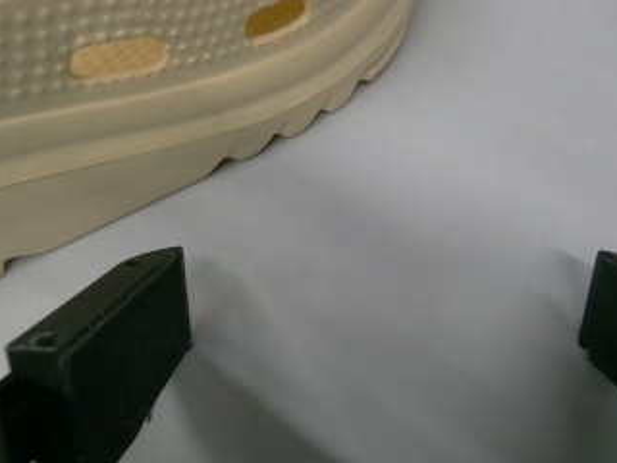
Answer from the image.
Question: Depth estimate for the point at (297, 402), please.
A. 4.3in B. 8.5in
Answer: A

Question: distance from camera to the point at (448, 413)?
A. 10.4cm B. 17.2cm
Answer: A

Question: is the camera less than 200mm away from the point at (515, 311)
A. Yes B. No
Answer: A

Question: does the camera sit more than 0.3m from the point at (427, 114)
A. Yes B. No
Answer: B

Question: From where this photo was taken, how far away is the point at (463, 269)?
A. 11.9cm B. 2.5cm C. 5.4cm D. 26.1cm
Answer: A

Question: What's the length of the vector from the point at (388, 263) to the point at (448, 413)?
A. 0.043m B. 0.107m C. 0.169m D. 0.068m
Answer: A

